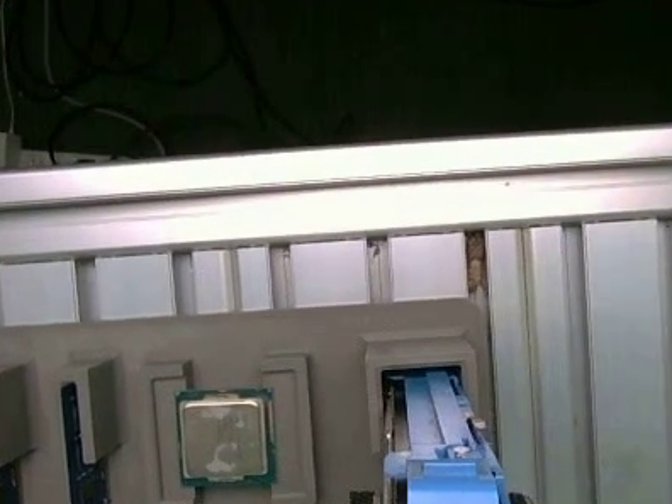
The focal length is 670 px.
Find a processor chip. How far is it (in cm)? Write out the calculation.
Location: (224, 428)
Edge pixels: (223, 392), (228, 484)
Apparent span = sqrt((228 - 223)**2 + (484 - 392)**2) = 92 px
Actual span ~ 3.6 cm
Distance = focal length * actual span / apparent span = 670 * 3.6 / 92 = 26.2 cm
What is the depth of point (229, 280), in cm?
27.4
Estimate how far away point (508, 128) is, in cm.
110.7
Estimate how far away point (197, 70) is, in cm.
109.1
